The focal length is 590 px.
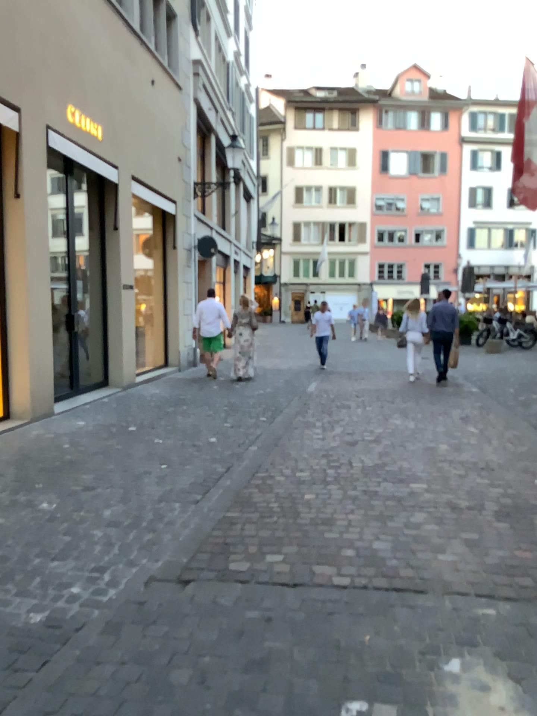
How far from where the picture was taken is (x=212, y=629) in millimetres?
2447

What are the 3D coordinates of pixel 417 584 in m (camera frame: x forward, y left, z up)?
(2.83, -0.72, -1.12)

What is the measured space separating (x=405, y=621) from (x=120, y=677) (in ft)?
3.82

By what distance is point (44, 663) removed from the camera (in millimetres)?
2234

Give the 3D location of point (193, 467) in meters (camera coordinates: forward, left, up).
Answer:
(4.88, 0.61, -0.97)

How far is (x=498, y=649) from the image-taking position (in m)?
2.27

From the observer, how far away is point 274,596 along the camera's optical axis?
2.73 m

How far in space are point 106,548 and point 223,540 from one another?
0.66m

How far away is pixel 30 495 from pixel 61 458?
823 mm

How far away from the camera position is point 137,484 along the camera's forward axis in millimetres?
4461

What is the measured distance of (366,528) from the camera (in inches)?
140

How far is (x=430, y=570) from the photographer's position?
2.98 metres

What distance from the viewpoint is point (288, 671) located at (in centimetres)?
216

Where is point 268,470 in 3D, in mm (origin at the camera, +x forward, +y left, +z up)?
(4793, -9, -972)

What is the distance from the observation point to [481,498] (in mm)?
4070
